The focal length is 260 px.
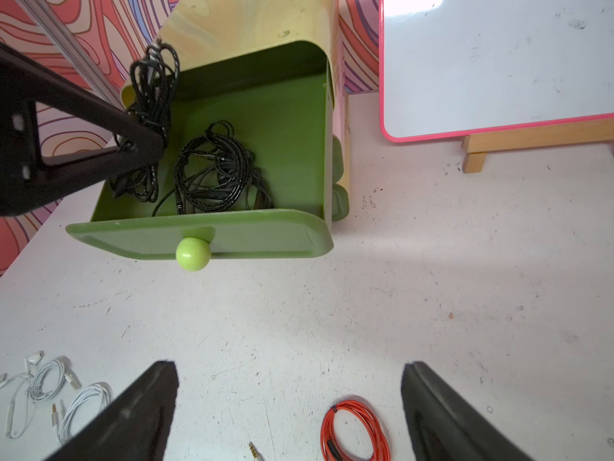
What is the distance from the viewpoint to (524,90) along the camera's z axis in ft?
1.002

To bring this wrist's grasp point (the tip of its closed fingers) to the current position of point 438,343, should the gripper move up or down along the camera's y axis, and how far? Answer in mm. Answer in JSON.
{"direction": "down", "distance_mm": 58}

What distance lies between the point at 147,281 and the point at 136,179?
0.272m

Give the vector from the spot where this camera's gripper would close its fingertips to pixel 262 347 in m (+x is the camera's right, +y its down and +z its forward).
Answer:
(-0.050, 0.080, 0.213)

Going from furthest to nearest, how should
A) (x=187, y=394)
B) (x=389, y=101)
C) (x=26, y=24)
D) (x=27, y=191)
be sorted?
(x=26, y=24), (x=389, y=101), (x=187, y=394), (x=27, y=191)

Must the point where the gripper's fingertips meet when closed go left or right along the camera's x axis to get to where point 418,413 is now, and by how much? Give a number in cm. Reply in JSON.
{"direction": "right", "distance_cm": 4.1}

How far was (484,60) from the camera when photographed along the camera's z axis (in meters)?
0.300

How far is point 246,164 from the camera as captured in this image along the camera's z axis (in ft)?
0.731

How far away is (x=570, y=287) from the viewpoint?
27.3cm

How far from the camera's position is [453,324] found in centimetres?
27.8

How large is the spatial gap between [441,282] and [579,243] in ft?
0.475

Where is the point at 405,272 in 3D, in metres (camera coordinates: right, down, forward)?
(0.117, 0.047, 0.316)

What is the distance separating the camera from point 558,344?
0.253 m

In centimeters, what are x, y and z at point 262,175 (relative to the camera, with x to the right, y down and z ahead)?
(-4.1, -4.6, 22.9)

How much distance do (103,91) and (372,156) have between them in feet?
2.451

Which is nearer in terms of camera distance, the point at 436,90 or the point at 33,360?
the point at 436,90

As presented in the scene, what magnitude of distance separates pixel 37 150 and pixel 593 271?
1.505 ft

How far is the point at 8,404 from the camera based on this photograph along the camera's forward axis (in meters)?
0.340

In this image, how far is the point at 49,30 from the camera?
561 millimetres

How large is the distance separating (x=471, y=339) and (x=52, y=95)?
363mm

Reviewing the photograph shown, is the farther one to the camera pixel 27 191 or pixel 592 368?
pixel 592 368

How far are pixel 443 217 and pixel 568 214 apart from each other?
0.126 metres

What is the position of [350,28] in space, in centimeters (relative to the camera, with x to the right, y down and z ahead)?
(7.7, -33.5, 46.3)

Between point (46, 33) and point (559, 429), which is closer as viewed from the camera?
point (559, 429)

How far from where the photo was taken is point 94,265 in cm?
44.5

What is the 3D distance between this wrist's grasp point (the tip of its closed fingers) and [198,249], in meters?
0.114

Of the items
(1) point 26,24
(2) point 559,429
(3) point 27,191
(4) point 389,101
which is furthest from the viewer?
(1) point 26,24
